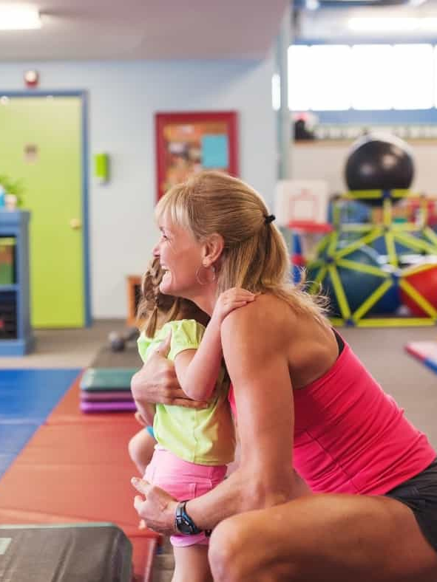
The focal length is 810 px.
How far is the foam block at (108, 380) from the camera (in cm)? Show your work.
Endpoints: (80, 379), (131, 379)
Physical span ≈ 28.1 cm
Span in the image = 131 − 80 = 51 px
Depth = focal length × physical span ÷ span in the image = 810 × 28.1 ÷ 51 = 446.3 cm
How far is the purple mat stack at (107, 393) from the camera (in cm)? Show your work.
Endpoints: (79, 390), (130, 390)
Physical span ≈ 28.1 cm
Span in the image = 130 − 79 = 51 px
Depth = focal length × physical span ÷ span in the image = 810 × 28.1 ÷ 51 = 446.3 cm
